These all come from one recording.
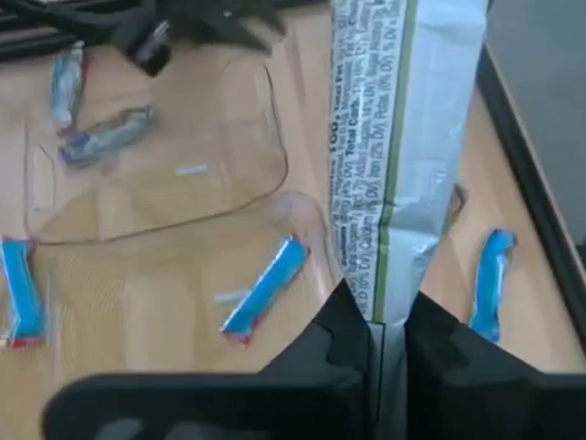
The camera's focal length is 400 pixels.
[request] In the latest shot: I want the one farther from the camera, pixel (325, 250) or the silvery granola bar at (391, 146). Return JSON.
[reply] {"value": "pixel (325, 250)"}
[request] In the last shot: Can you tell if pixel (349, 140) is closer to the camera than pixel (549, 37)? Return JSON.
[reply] {"value": true}
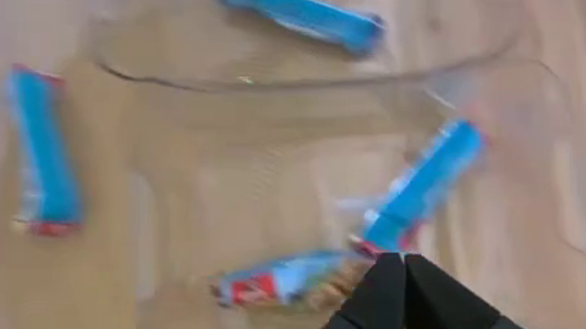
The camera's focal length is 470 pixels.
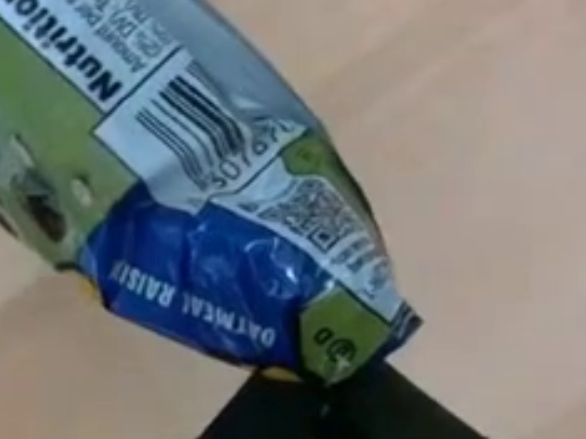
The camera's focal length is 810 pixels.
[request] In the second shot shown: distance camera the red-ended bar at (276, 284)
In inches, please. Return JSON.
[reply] {"value_in": 12.6}
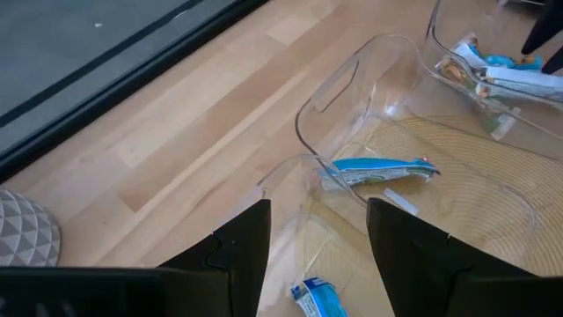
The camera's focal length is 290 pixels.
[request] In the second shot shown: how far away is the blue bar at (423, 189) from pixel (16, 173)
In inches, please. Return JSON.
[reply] {"value_in": 12.1}
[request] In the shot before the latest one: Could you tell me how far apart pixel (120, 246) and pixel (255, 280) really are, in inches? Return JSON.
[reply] {"value_in": 0.6}
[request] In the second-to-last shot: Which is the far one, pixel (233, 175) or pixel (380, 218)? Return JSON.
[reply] {"value": "pixel (380, 218)"}
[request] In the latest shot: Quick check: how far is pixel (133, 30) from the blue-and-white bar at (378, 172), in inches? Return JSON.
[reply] {"value_in": 80.5}
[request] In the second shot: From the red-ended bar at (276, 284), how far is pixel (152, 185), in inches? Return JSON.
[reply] {"value_in": 5.0}
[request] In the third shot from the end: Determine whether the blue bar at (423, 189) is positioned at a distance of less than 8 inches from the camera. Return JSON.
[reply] {"value": false}
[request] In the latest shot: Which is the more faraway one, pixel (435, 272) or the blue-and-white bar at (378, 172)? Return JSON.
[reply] {"value": "blue-and-white bar at (378, 172)"}
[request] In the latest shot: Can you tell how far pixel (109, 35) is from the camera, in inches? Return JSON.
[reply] {"value_in": 70.9}
